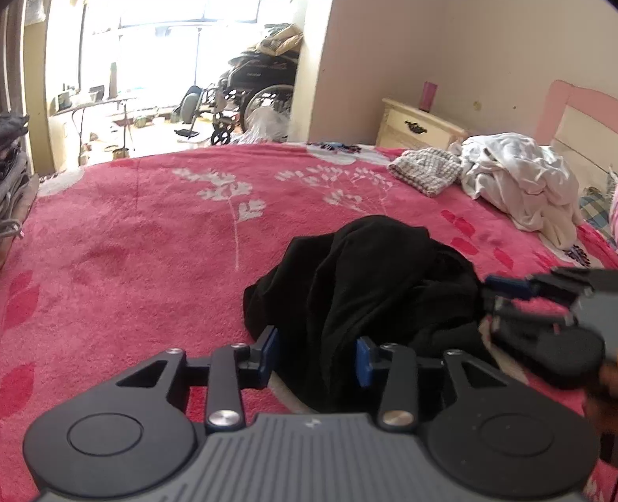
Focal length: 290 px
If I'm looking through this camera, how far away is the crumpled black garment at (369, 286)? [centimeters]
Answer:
17.2
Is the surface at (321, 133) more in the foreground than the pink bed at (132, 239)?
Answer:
Nope
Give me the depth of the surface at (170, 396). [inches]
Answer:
2.7
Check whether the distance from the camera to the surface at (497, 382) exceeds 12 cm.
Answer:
Nope
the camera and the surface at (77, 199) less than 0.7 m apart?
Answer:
Yep
